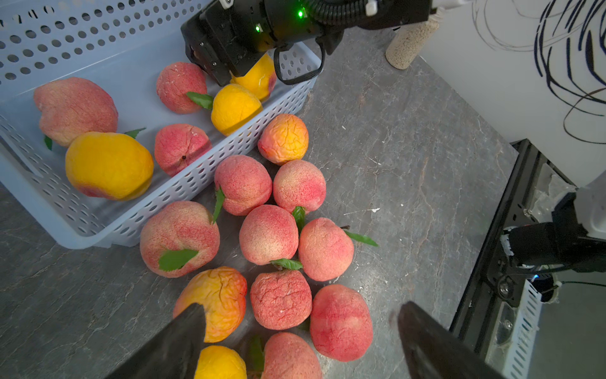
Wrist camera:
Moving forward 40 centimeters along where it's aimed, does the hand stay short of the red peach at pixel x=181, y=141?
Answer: No
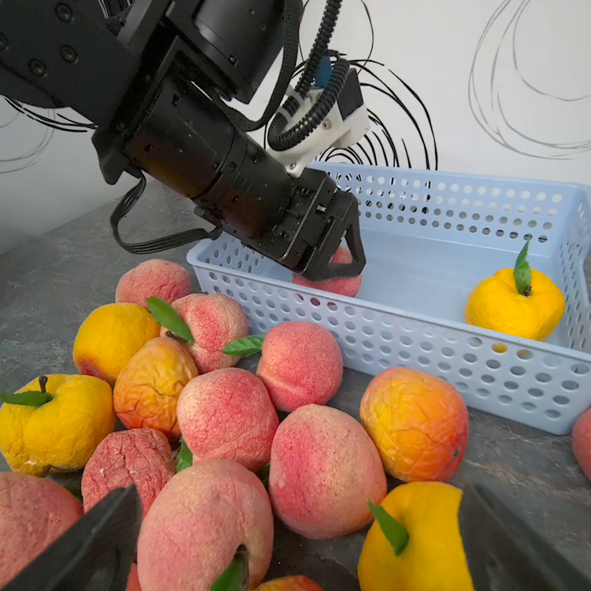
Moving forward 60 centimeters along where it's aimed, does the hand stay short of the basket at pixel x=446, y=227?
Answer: No
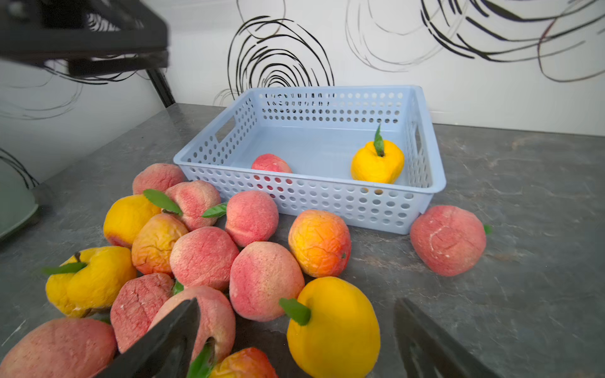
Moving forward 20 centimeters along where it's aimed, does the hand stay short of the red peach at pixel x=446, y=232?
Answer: No
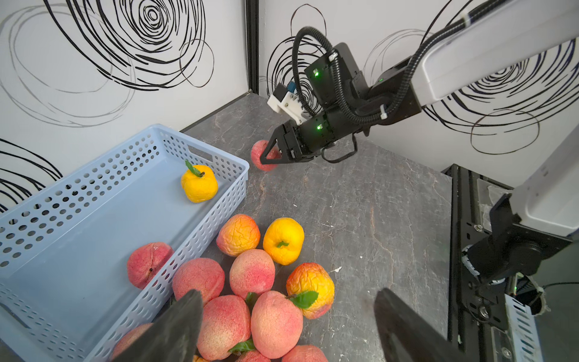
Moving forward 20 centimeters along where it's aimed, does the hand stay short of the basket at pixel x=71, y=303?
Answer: No
